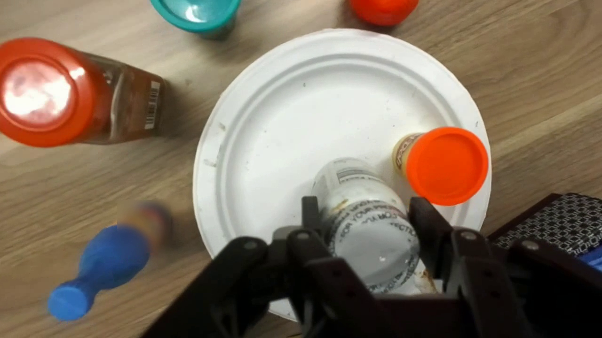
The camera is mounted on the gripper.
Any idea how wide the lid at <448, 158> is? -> ~5.0 centimetres
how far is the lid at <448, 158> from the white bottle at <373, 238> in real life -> ~10.4 centimetres
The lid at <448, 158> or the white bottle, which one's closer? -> The white bottle
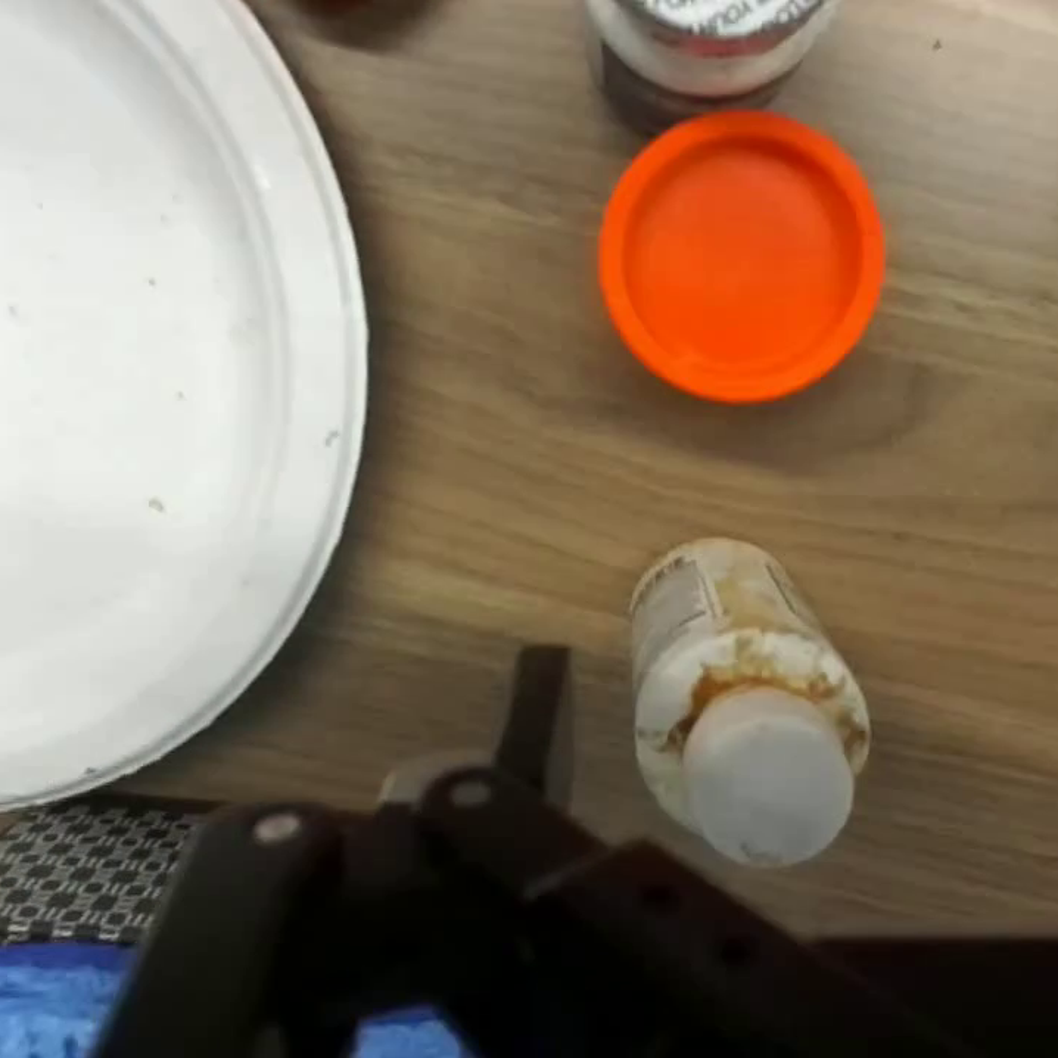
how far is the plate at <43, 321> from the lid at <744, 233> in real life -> ~16.1 centimetres
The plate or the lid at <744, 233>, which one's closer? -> The lid
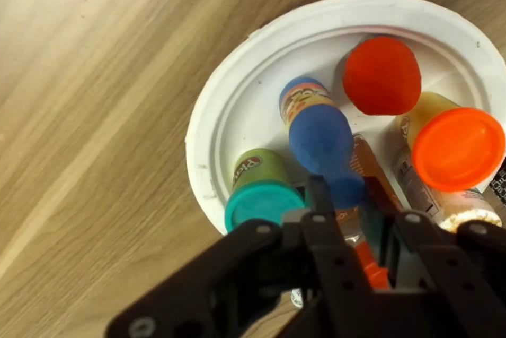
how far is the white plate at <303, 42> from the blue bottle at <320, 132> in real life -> ~6.6 centimetres
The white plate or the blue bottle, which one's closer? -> The blue bottle
